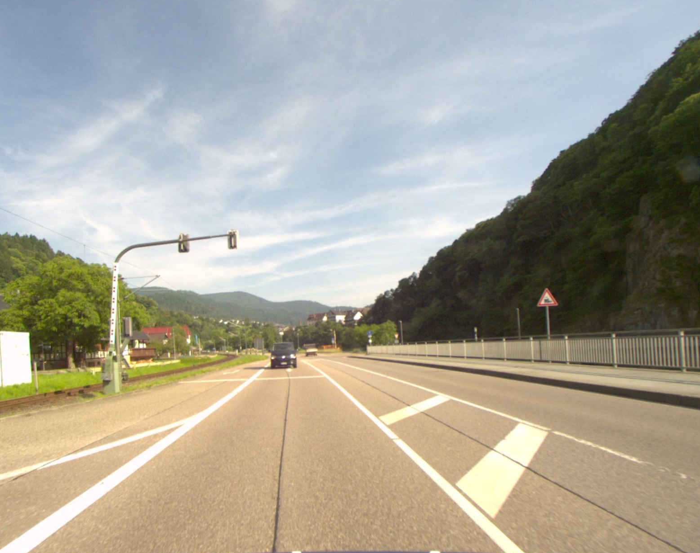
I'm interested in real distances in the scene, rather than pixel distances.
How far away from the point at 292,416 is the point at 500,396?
5.98 metres

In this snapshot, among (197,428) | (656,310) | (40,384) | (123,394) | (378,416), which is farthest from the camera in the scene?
(656,310)

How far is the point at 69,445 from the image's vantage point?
6.50 metres

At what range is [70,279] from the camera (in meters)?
37.6

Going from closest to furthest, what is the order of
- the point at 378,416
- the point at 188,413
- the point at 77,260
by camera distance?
1. the point at 378,416
2. the point at 188,413
3. the point at 77,260

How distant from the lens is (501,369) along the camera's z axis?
17.6 m

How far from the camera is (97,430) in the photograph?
25.7 feet

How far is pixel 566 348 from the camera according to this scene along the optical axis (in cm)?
1702

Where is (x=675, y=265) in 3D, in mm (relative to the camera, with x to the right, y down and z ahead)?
(50548, -718, 73557)

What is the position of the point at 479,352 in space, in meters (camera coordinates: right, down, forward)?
(7.32, 4.55, 24.54)

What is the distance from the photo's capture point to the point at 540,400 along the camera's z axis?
35.3 ft

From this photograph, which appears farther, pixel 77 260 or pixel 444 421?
pixel 77 260

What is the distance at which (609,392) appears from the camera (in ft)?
34.6

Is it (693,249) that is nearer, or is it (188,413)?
(188,413)

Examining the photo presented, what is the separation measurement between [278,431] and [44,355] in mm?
49738

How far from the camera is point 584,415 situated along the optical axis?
858 cm

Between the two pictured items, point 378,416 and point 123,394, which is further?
point 123,394

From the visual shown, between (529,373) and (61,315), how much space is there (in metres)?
38.9

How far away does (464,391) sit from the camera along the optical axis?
12711 mm

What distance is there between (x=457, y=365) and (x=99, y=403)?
16719 millimetres

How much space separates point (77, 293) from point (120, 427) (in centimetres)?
3515

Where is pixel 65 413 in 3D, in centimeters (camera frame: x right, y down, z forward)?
(-805, 379, 1013)

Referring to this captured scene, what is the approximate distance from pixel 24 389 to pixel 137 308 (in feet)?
93.9
